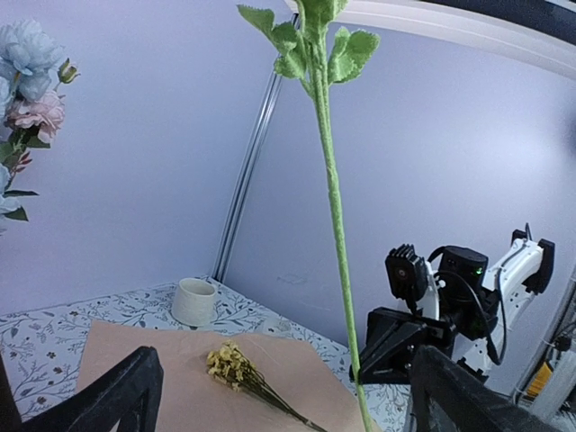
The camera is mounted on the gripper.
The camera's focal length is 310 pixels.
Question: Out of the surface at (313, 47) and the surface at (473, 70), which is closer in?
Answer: The closer one is the surface at (313, 47).

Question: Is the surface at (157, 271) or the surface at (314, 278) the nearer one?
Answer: The surface at (157, 271), by the look of it.

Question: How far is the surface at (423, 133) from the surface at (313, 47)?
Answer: Best guess: 0.693 metres.

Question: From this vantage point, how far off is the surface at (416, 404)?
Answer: 0.084 metres from the camera.

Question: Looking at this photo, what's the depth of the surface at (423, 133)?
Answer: The surface at (423, 133) sits about 0.752 metres away.

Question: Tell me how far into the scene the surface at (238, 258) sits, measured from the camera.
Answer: 1.003 metres or so.

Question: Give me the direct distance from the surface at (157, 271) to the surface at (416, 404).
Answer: Straight line: 0.793 metres.

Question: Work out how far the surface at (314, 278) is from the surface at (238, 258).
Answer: About 0.270 metres apart.

